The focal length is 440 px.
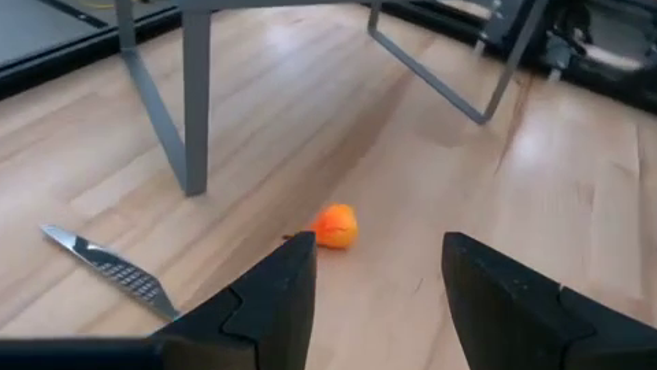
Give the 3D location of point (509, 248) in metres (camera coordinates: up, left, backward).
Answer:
(-0.050, -0.141, -0.340)

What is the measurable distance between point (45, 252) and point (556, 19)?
24.76 inches

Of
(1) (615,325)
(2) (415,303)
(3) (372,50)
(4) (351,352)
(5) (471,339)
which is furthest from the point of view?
(3) (372,50)

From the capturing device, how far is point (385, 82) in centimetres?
49.9

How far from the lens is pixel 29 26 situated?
2085mm

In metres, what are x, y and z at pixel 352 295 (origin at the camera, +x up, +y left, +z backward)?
(-0.071, -0.016, -0.287)

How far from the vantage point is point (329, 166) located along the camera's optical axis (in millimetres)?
378

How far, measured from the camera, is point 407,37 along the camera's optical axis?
1.973 feet

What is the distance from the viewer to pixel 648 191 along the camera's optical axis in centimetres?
42.9

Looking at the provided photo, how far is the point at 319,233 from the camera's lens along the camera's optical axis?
0.997ft

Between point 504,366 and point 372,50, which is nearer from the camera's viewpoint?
point 504,366

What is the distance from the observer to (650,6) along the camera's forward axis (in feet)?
10.613

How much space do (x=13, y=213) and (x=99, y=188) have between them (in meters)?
0.052

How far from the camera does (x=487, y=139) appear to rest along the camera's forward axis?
45.0 centimetres

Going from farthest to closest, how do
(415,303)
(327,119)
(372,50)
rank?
(372,50) → (327,119) → (415,303)

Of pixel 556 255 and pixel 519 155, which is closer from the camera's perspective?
pixel 556 255

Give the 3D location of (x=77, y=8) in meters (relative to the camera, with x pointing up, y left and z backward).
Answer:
(0.902, 1.286, -2.277)

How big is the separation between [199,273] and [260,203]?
0.242 ft

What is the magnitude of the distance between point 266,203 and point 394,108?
0.197m

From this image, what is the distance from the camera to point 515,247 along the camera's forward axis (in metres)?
0.343

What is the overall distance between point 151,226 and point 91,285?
0.174ft

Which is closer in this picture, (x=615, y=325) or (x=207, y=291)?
(x=615, y=325)

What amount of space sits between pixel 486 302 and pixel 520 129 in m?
0.442
